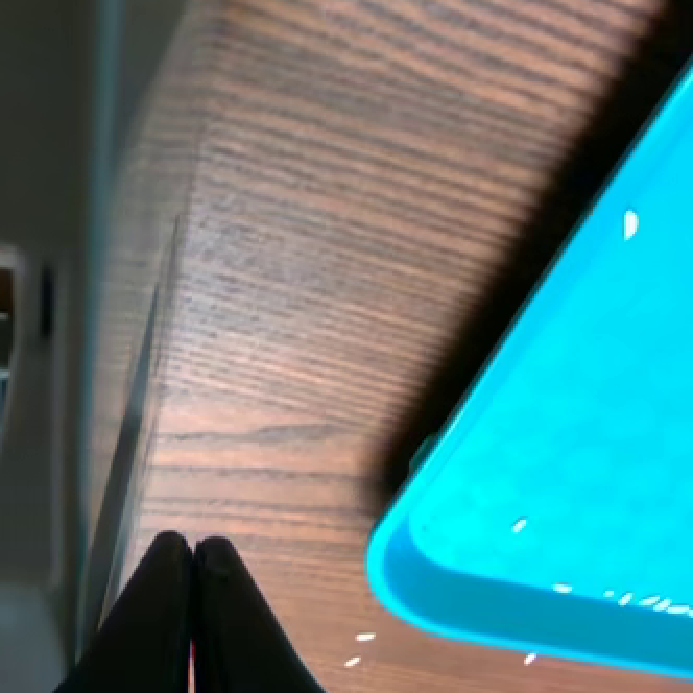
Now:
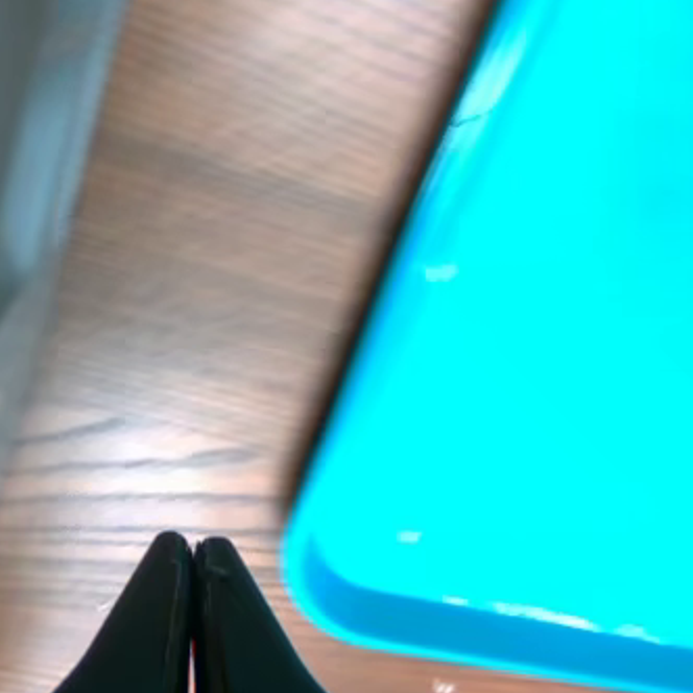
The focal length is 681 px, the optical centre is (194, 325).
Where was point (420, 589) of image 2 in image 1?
[521, 574]
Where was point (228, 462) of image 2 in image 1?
[306, 437]
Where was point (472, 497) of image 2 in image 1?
[609, 489]
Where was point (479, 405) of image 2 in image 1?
[646, 390]
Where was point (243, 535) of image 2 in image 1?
[315, 511]
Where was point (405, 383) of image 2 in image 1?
[553, 360]
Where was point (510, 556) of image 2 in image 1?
[639, 549]
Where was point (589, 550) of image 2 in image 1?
out of view
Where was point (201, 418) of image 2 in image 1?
[275, 389]
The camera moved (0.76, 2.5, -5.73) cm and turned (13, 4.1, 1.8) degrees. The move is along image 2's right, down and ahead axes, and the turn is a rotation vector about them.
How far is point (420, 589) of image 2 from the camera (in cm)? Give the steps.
Match in image 1: (521, 574)
Lens distortion: small
With the camera's turn undone = (521, 574) rotated by (-13, -4.1, -1.8) degrees = (507, 745)
Disparity in y = 745 - 589 = 156 px
Pixels from centre = 745 - 325 = 420 px
Depth = (focal length * move down - pixels from centre * move ahead) / disparity = (681 * 2.5 - 420 * (-5.73)) / 156 = (1702.5 - (-2406.6)) / 156 = 4109.1 / 156 = 26.3 cm
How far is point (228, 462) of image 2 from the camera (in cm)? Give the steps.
Match in image 1: (306, 437)
Lens distortion: small
With the camera's turn undone = (306, 437) rotated by (-13, -4.1, -1.8) degrees = (268, 600)
Disparity in y = 600 - 462 = 138 px
Pixels from centre = 600 - 325 = 275 px
Depth = (focal length * move down - pixels from centre * move ahead) / disparity = (681 * 2.5 - 275 * (-5.73)) / 138 = (1702.5 - (-1575.75)) / 138 = 3278.25 / 138 = 23.8 cm
